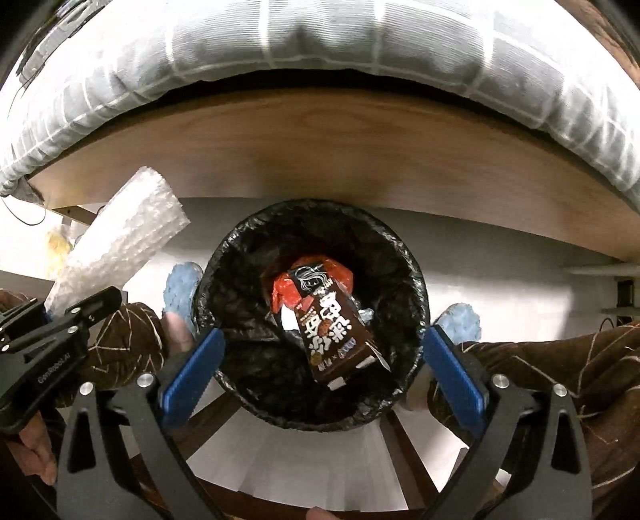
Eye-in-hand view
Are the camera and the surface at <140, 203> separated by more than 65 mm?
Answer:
yes
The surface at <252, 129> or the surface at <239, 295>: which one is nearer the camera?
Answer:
surface at <252, 129>
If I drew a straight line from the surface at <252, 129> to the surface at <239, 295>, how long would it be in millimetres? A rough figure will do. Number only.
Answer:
250
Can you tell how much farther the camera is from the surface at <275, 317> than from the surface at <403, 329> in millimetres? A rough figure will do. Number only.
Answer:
173
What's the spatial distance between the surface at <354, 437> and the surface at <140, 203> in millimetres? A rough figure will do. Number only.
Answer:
597
